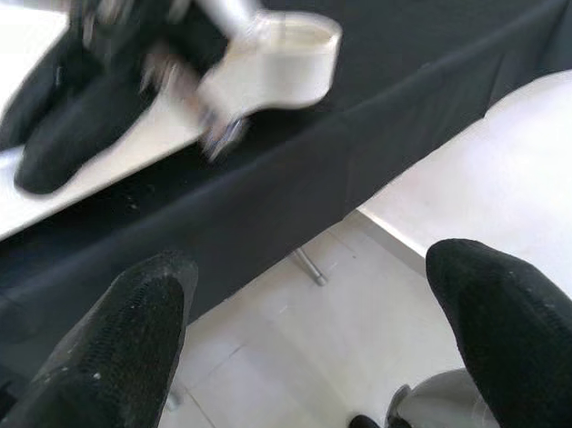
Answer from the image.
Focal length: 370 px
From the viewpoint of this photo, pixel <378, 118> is 33 centimeters away.
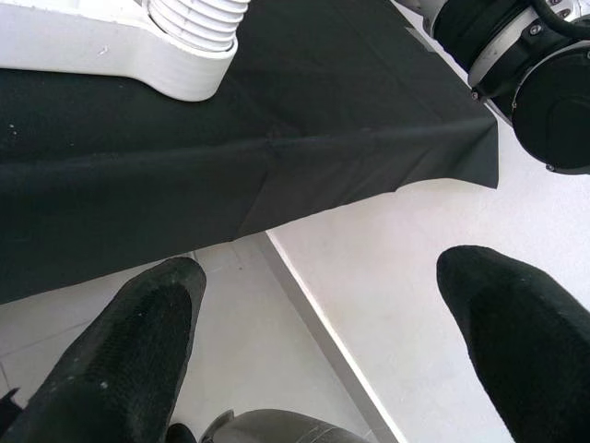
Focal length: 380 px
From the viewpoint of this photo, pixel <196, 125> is 24 centimeters away.
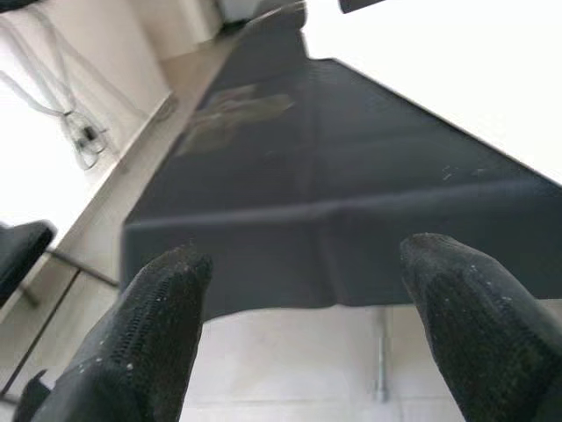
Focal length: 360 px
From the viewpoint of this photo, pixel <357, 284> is 29 centimeters away.
